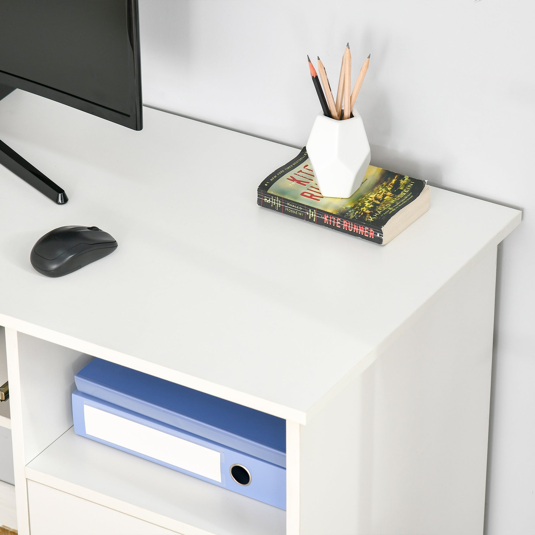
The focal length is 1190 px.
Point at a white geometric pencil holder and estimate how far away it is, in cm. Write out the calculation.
Pixel: (338, 154)
Edge pixels: (337, 121), (339, 197)
Span in pixels = sqrt((339 - 337)^2 + (197 - 121)^2) = 76 px
Actual span ≈ 9.2 cm
Distance from the camera = focal length * actual span / span in pixels = 1190 * 9.2 / 76 = 144.1 cm
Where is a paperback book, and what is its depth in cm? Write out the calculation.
Pixel: (351, 213)
Edge pixels: (258, 188), (427, 209)
Span in pixels = sqrt((427 - 258)^2 + (209 - 188)^2) = 170 px
Actual span ≈ 20.8 cm
Distance from the camera = focal length * actual span / span in pixels = 1190 * 20.8 / 170 = 145.6 cm
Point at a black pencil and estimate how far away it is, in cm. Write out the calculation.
Pixel: (318, 89)
Edge pixels: (307, 55), (331, 118)
Span in pixels = sqrt((331 - 307)^2 + (118 - 55)^2) = 67 px
Actual span ≈ 8.1 cm
Distance from the camera = focal length * actual span / span in pixels = 1190 * 8.1 / 67 = 143.9 cm
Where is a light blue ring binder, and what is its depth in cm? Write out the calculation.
Pixel: (228, 457)
Edge pixels: (72, 404), (285, 492)
Span in pixels = sqrt((285 - 72)^2 + (492 - 404)^2) = 230 px
Actual span ≈ 26.2 cm
Distance from the camera = focal length * actual span / span in pixels = 1190 * 26.2 / 230 = 135.6 cm
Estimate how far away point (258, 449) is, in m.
1.33
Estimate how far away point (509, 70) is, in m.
1.44
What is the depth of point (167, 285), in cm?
133.5
